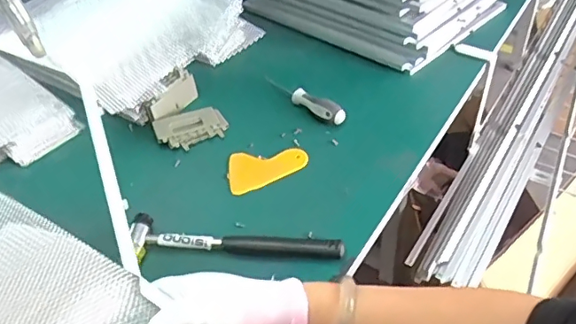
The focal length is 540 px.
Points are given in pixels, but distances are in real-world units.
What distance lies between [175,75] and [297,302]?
1.417 ft

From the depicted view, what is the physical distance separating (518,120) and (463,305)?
0.681m

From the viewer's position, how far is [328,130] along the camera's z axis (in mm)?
732

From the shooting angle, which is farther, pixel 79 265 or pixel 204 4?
pixel 204 4

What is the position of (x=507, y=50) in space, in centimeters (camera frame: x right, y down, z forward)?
(80.2, -40.7, 197.1)

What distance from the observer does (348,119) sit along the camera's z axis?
0.731m

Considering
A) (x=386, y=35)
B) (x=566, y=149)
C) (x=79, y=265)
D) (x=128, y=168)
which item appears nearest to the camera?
(x=79, y=265)

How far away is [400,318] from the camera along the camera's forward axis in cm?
43.7

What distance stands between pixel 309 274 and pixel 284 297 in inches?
5.62

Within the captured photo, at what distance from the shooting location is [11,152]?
708 mm

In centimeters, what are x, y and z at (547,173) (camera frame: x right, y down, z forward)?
(43.4, 2.0, 90.2)

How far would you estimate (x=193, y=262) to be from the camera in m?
0.596

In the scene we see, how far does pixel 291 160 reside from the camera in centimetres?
69.8

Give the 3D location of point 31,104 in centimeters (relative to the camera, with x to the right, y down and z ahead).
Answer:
(-34.5, -7.7, 72.5)

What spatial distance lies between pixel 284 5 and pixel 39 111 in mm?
421

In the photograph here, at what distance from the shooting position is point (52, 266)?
1.578 ft

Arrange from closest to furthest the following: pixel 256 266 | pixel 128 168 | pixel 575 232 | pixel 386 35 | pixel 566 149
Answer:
pixel 256 266 < pixel 128 168 < pixel 386 35 < pixel 566 149 < pixel 575 232

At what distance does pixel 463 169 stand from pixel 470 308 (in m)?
0.541

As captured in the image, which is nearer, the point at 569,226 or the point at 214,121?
the point at 214,121

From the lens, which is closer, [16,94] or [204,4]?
[16,94]

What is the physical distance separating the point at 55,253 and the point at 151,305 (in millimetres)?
112

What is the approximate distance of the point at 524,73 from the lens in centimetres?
107.8

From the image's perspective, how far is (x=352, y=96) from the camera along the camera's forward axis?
2.465ft
